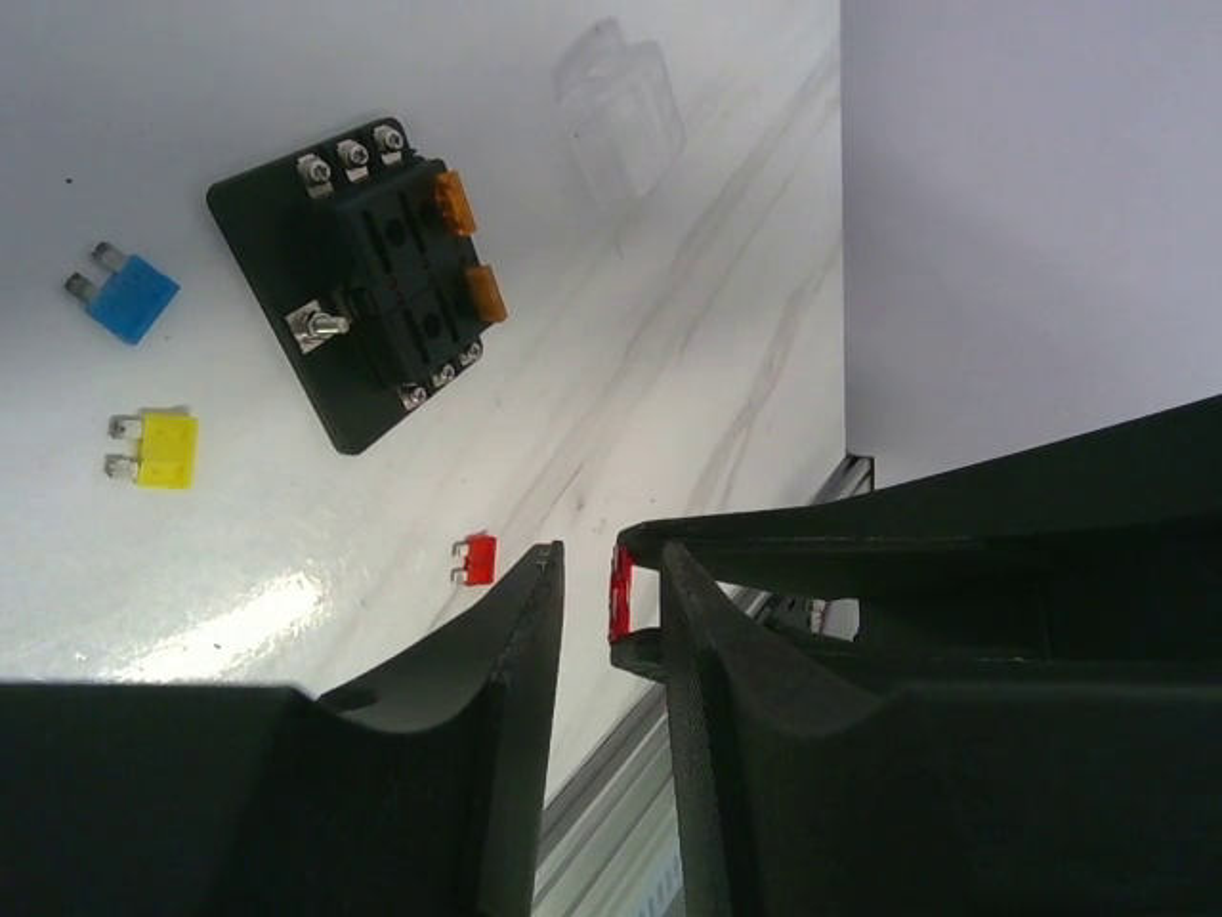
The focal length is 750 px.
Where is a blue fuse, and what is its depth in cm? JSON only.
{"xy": [138, 291], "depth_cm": 17.9}
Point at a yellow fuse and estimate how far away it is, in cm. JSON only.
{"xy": [163, 463], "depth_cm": 18.8}
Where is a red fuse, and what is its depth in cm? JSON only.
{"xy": [478, 549], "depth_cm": 28.9}
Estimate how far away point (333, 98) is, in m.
0.220
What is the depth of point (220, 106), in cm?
19.3
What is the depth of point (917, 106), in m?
0.602
